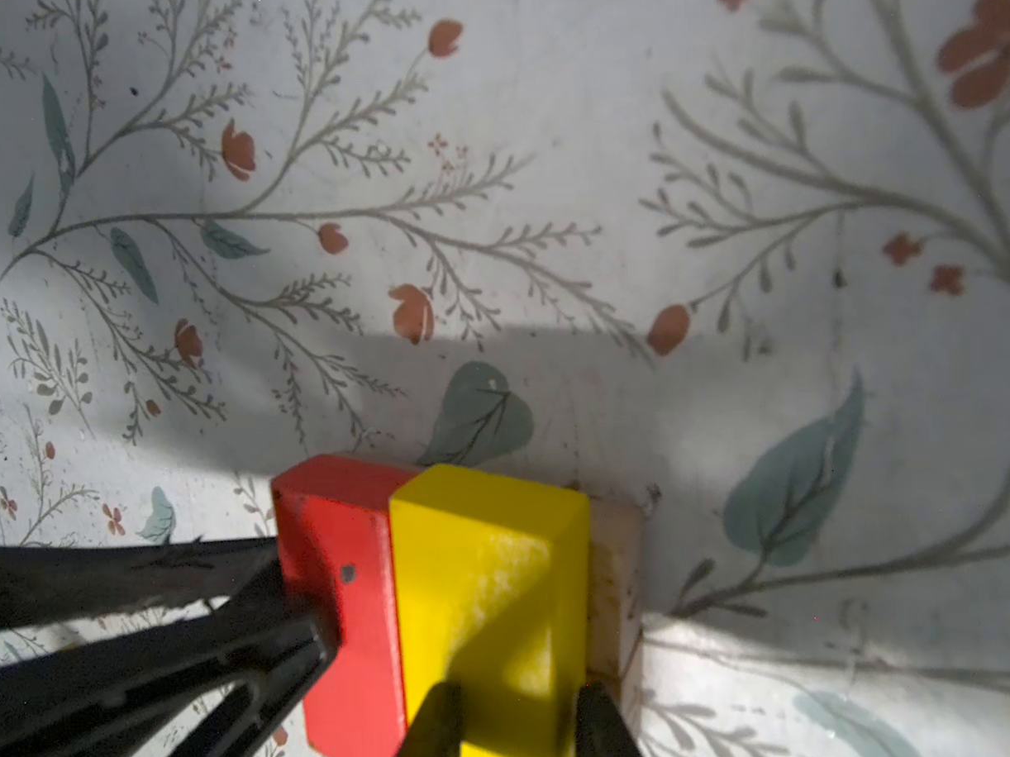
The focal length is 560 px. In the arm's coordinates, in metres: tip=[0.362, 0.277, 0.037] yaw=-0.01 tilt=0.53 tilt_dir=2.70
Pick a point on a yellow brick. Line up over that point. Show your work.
Yellow brick: pixel (483, 566)
Going straight down, the gripper lands at: (512, 713)
Error right in the image ≈ -0.002 m
Error up in the image ≈ 0.028 m
Image right, in the arm's axes = (cos(yaw), sin(yaw)) = (cos(-0.01), sin(-0.01)) = (1.000, -0.010)
Image up, in the arm's axes = (-sin(yaw), cos(yaw)) = (0.010, 1.000)
Move = error right × image right + error up × image up = -0.002 × (1.000, -0.010) + 0.028 × (0.010, 1.000) = (-0.002, 0.028) m
New position = tip + move = (0.362, 0.277) + (-0.002, 0.028) = (0.360, 0.305) m
Distance to move = √((-0.002)² + 0.028²) = 0.028 m
Lined up before moving (within 0.02 m)? 0.028 ≥ 0.02, so no
